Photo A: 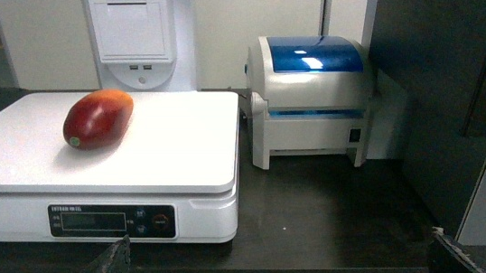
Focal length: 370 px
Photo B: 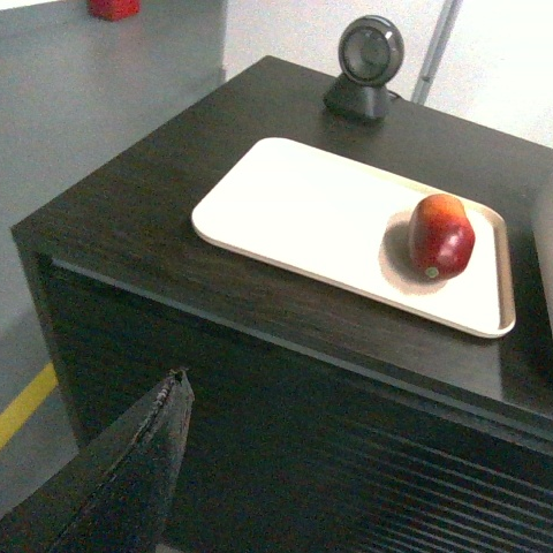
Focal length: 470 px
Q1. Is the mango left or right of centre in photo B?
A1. right

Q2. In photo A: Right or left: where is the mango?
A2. left

